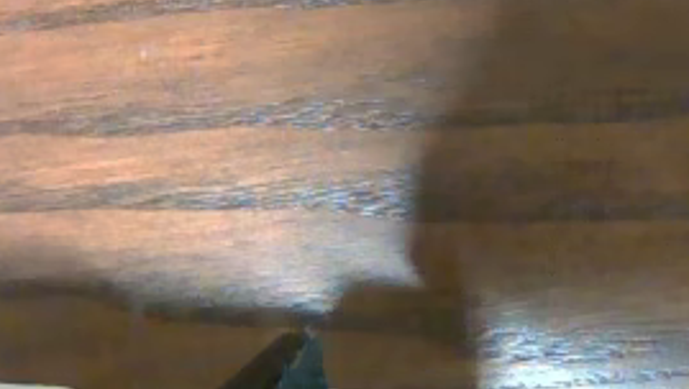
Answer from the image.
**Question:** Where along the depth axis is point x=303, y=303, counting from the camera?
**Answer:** Approx. 13.0 centimeters.

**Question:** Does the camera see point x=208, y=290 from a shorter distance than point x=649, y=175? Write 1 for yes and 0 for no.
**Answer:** 0

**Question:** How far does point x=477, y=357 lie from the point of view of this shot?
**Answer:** Approx. 12.3 centimeters.

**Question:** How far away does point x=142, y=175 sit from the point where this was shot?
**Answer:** Approx. 13.5 centimeters.

